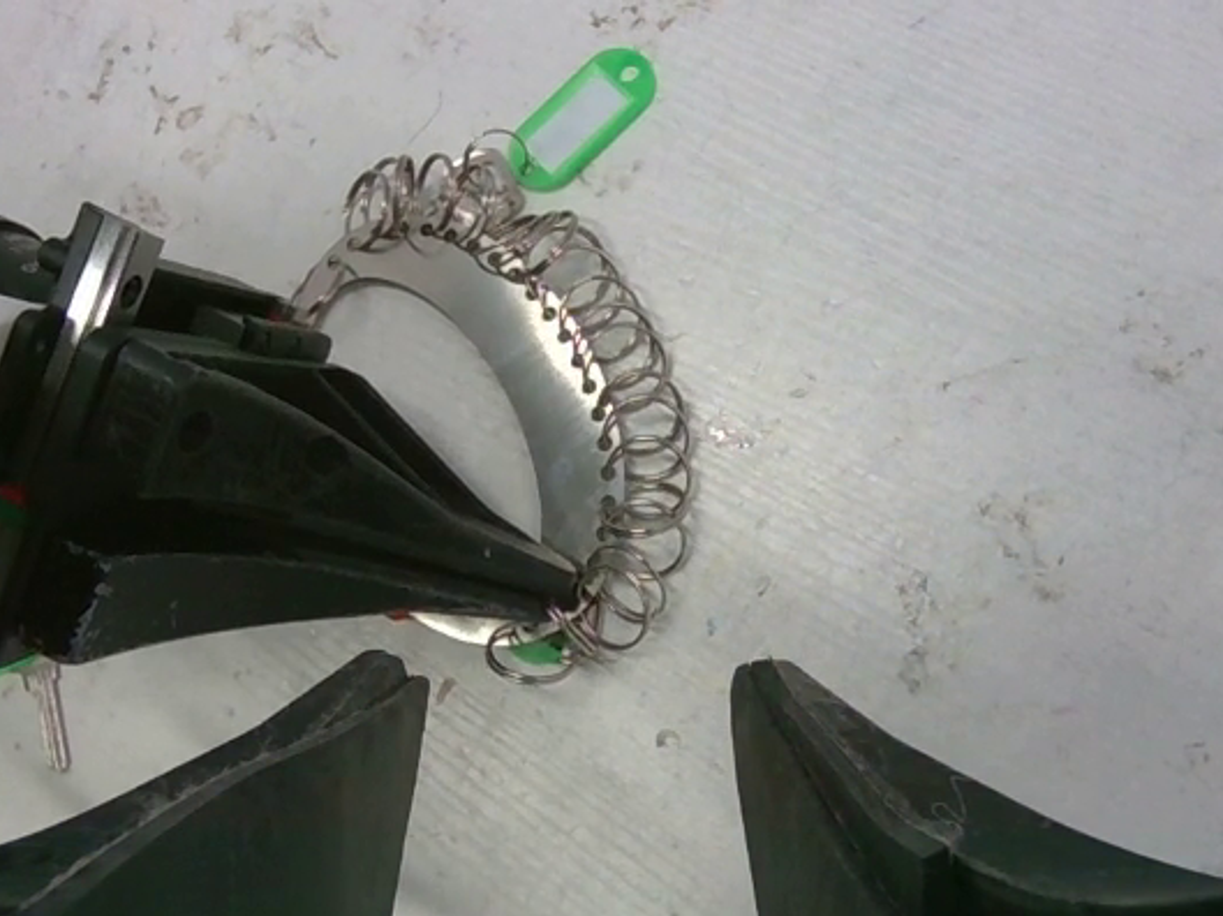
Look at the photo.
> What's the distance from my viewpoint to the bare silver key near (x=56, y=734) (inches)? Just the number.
12.0
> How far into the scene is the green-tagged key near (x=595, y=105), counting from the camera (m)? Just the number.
0.285
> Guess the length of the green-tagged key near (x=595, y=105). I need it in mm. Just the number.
49
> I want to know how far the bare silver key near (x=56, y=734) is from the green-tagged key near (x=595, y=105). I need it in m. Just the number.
0.247
